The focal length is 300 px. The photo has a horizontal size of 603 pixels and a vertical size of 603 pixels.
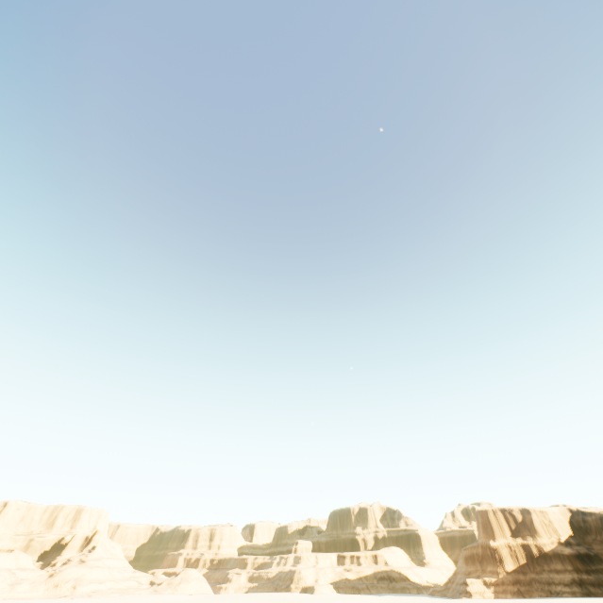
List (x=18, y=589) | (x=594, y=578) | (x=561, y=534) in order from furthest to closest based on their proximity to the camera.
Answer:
(x=18, y=589)
(x=561, y=534)
(x=594, y=578)

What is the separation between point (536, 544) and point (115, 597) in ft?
291

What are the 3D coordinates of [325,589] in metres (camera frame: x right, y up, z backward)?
(5.39, -65.21, -69.39)

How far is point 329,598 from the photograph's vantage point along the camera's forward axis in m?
61.9

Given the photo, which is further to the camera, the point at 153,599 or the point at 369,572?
the point at 369,572

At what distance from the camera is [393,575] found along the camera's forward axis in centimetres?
7430

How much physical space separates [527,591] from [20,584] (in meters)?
107

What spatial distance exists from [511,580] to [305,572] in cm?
4458

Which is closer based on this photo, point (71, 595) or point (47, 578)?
point (71, 595)

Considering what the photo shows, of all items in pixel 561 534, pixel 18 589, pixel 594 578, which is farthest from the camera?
pixel 18 589

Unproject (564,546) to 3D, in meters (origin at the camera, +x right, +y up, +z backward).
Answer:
(52.41, -48.44, -60.39)

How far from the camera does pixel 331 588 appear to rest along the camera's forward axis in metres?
70.6

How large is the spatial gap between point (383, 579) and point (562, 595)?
36367mm

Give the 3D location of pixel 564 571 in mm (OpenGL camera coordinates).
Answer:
(49789, -50663, -57411)

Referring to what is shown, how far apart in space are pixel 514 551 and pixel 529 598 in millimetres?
9621

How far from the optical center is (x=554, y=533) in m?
62.8

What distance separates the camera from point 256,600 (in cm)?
6194

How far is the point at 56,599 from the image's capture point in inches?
2390

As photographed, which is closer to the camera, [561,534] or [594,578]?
[594,578]

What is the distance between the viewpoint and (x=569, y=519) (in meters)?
66.4

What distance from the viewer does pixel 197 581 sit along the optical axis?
3083 inches

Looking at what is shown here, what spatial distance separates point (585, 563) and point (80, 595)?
102m

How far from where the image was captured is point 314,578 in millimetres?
73588
